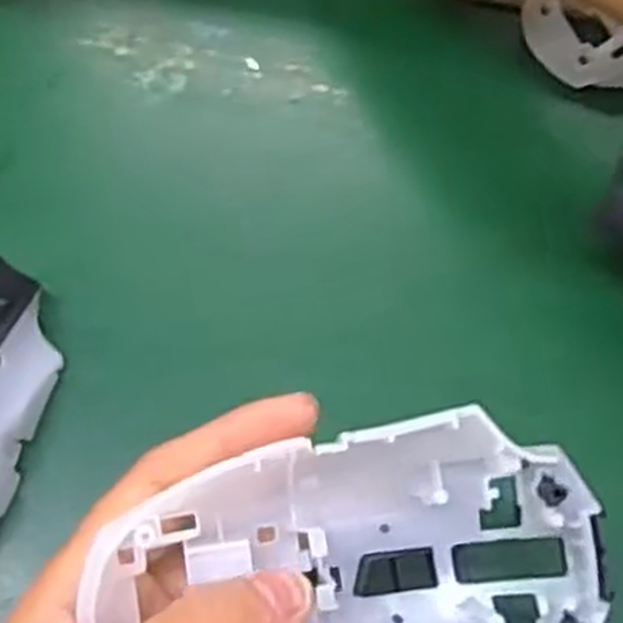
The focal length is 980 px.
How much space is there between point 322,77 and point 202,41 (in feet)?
0.157

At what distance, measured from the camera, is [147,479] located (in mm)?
225

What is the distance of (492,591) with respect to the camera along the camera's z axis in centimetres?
23.5

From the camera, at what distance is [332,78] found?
1.200ft

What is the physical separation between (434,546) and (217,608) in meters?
0.070

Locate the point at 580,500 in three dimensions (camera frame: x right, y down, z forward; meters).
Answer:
(0.061, 0.043, 0.224)

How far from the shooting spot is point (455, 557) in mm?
240

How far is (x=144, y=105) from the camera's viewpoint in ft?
1.177

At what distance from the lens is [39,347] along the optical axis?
30.3 centimetres

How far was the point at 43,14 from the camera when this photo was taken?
0.372 meters

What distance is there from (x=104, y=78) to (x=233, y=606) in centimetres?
23.1

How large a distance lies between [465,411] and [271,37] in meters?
0.206

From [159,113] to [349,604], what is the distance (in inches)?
7.77

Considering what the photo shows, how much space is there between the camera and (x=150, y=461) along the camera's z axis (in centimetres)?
22.8

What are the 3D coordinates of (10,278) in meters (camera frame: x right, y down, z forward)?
(-0.096, -0.010, 0.309)

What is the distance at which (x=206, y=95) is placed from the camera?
0.363 meters

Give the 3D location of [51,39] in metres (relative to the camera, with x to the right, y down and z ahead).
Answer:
(-0.098, -0.102, 0.368)
